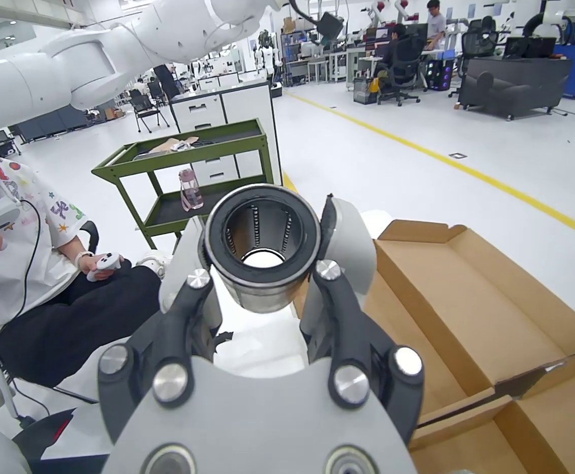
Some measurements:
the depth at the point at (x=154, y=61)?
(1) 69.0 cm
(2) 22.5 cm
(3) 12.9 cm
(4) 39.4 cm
4

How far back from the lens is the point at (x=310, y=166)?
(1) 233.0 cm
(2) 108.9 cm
1

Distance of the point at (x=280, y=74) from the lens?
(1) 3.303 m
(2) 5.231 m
2

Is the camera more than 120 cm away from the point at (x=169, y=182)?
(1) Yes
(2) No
1

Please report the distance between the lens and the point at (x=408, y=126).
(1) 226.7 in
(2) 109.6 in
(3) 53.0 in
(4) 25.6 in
2

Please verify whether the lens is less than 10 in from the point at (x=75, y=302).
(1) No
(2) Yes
1

